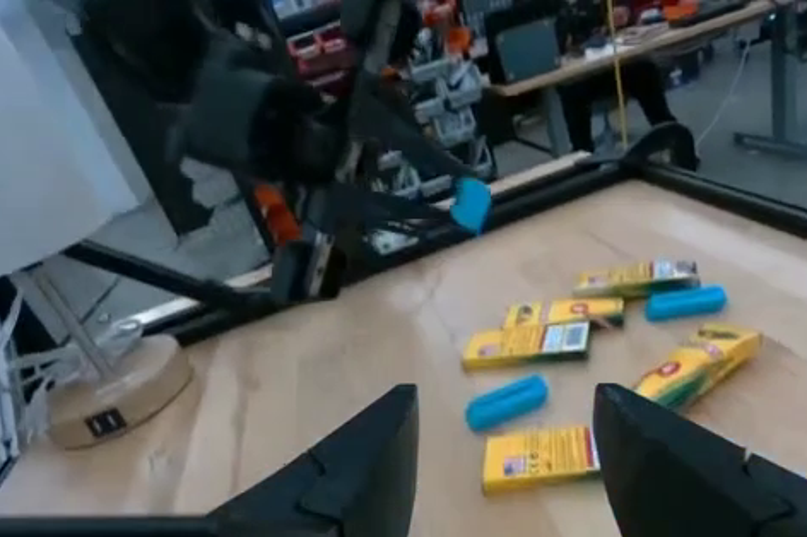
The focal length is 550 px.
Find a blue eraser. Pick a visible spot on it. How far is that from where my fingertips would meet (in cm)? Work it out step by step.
Where the fingertips would meet: pixel (505, 405), depth ≈ 10.9 cm
Blue eraser: pixel (515, 399), depth ≈ 36.8 cm
Ahead = object depth - fingertip depth = 36.8 - 10.9 = 25.9 cm
Right of the fingertips ≈ 3.2 cm
Down from the fingertips ≈ 4.0 cm
Straight-line distance = sqrt(ahead^2 + right^2 + down^2) = sqrt(25.9^2 + 3.2^2 + 4.0^2) = 26.4 cm
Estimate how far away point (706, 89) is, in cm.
395.8
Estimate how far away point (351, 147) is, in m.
0.311
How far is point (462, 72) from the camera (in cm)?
210.8
